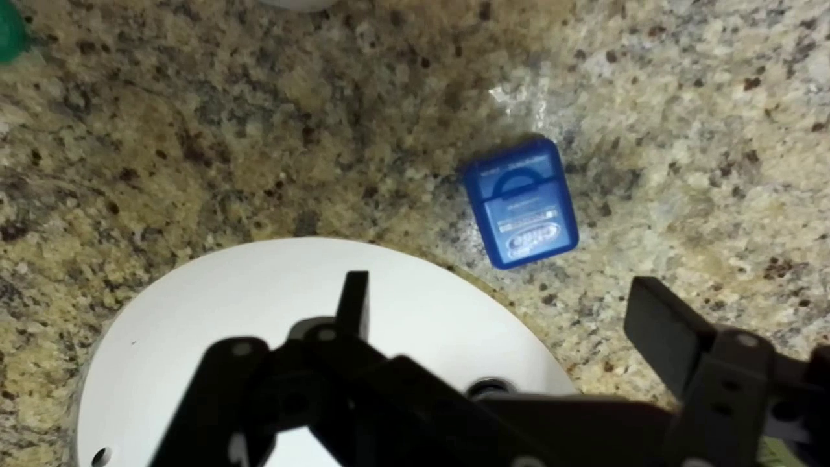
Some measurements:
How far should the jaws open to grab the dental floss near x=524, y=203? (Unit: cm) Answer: Something like 4.0 centimeters.
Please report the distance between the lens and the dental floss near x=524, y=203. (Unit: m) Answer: It's about 0.198 meters away.
